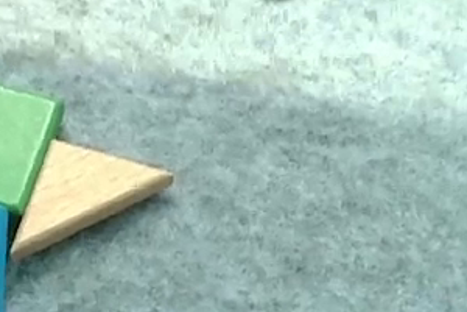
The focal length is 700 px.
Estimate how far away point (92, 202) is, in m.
0.185
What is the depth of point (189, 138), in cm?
20.8
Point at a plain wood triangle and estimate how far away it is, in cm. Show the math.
Position in the image: (84, 184)
Opposite edges: (56, 141), (94, 221)
Span in the image = √((94 − 56)² + (221 − 141)²) = 89 px
Actual span ≈ 2.5 cm
Depth = focal length × actual span / span in the image = 700 × 2.5 / 89 = 19.7 cm
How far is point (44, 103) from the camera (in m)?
0.193
